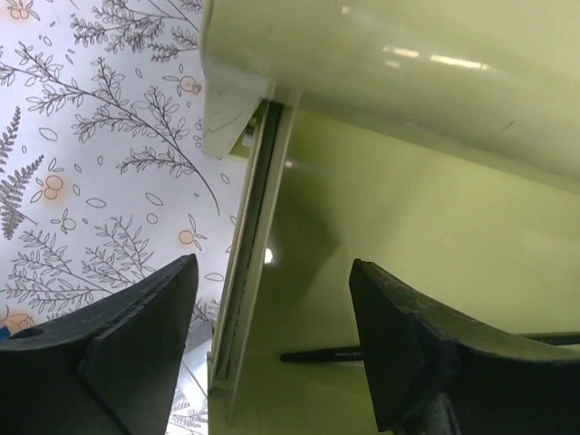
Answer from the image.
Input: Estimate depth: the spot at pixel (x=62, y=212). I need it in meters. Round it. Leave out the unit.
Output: 0.21
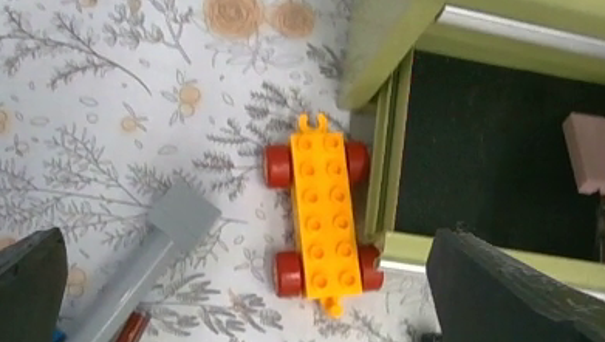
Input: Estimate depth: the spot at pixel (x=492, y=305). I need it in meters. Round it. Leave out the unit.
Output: 0.12
